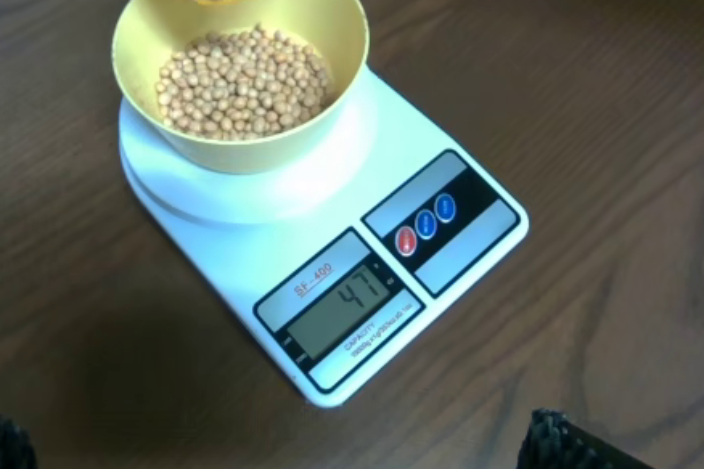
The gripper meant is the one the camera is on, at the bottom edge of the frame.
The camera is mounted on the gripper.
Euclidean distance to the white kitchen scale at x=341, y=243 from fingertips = 7.1 inches
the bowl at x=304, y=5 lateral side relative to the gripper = Right
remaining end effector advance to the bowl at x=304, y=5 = 9.2 inches
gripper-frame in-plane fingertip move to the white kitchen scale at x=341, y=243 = Right by 1.3 inches, down by 1.4 inches
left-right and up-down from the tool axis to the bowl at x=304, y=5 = Right by 0.5 inches, up by 2.9 inches
